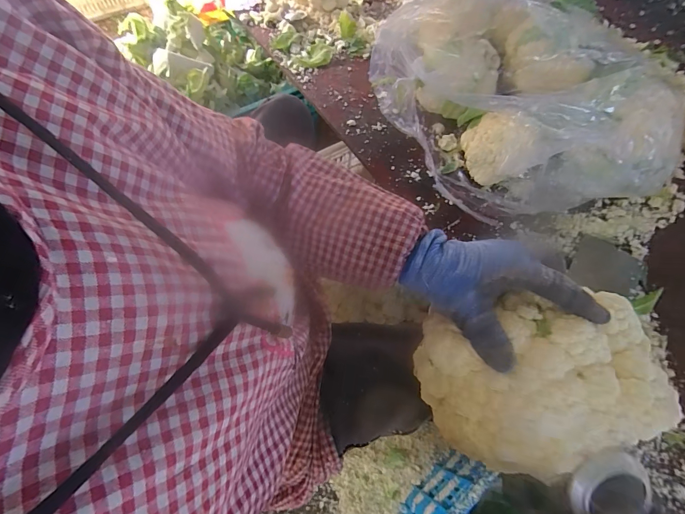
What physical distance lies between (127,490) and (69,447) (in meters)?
0.026

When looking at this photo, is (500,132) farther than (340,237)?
Yes

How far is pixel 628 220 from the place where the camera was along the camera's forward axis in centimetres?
61.6

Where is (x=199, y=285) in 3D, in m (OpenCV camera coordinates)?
(-0.069, 0.013, 0.160)

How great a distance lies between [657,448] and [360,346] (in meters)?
0.440

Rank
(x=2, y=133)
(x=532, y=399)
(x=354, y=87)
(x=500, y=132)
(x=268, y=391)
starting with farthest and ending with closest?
(x=354, y=87), (x=500, y=132), (x=532, y=399), (x=268, y=391), (x=2, y=133)

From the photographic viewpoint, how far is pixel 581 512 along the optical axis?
0.258 meters

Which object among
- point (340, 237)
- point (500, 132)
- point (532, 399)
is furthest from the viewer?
point (500, 132)

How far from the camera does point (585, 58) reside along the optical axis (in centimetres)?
55.2

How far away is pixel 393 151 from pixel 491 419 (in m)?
0.511

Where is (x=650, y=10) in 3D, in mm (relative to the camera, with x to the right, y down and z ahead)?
(774, -622, 870)

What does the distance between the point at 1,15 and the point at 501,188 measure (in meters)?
0.659

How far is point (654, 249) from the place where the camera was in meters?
0.601

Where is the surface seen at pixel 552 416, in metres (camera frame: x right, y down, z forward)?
(0.149, 0.112, 0.247)

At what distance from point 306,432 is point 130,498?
288 mm

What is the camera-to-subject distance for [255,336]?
190 millimetres

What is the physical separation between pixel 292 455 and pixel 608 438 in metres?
0.294

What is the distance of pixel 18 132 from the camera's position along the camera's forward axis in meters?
0.127

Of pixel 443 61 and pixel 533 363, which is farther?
pixel 443 61

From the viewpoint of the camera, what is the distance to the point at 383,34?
2.000 feet

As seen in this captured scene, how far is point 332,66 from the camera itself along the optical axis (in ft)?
2.469

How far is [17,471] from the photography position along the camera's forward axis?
0.345 ft

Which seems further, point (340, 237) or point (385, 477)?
point (385, 477)
